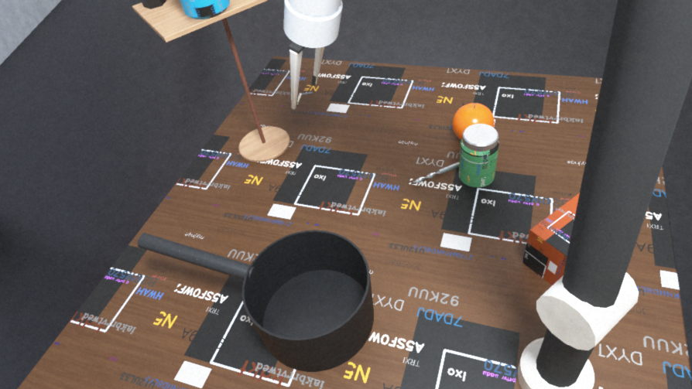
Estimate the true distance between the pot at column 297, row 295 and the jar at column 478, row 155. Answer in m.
About 0.362m

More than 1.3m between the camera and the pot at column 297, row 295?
No

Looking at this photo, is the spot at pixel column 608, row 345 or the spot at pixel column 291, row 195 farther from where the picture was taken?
The spot at pixel column 291, row 195

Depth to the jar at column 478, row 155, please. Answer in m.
About 0.781m

